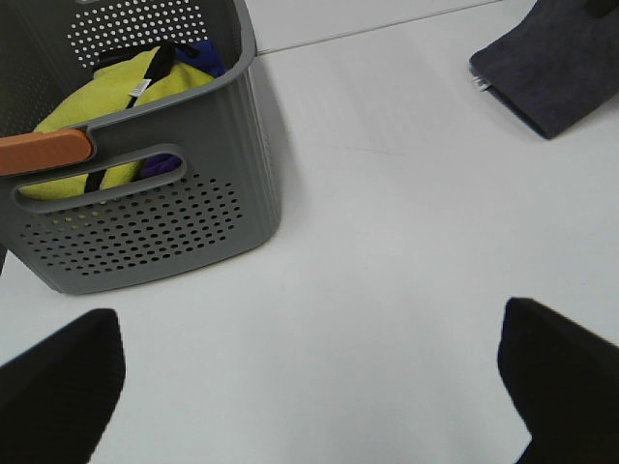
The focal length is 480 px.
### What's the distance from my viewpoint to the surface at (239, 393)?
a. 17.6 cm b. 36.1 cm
b.

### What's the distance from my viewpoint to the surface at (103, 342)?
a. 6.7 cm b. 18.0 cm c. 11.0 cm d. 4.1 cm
c.

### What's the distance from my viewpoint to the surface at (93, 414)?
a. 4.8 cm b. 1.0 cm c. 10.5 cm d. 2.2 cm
c.

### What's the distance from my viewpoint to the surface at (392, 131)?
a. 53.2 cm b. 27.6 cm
a.

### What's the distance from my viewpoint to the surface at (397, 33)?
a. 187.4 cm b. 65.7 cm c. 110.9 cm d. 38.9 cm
b.

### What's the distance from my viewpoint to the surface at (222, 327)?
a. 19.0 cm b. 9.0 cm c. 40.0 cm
c.

